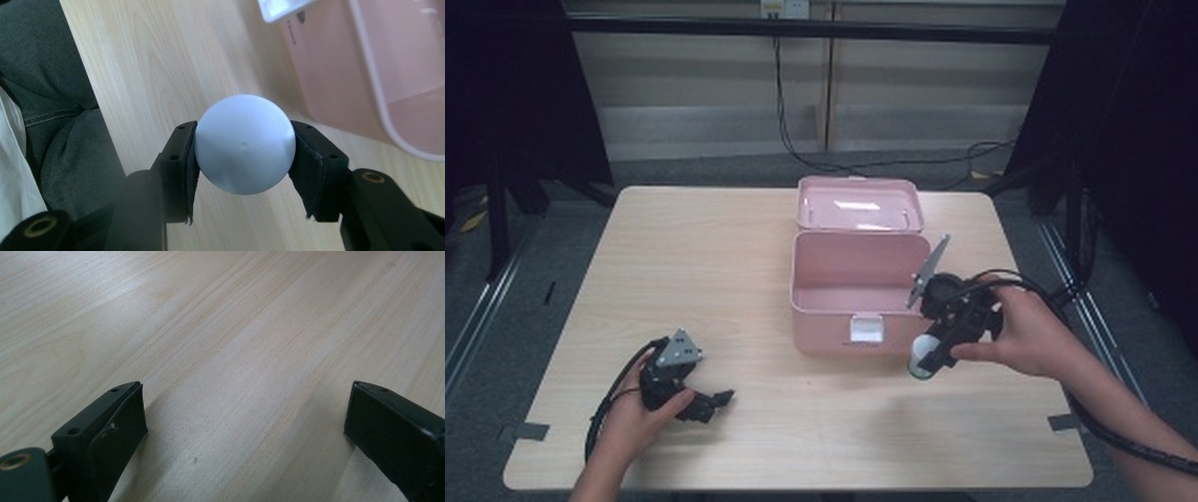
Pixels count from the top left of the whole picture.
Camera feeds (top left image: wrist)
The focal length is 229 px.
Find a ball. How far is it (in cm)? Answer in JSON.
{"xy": [244, 151], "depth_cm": 7.8}
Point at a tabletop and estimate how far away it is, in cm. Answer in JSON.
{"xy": [157, 63], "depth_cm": 22.7}
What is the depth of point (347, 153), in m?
0.221
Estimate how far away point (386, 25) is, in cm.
20.5
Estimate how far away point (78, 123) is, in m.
0.331
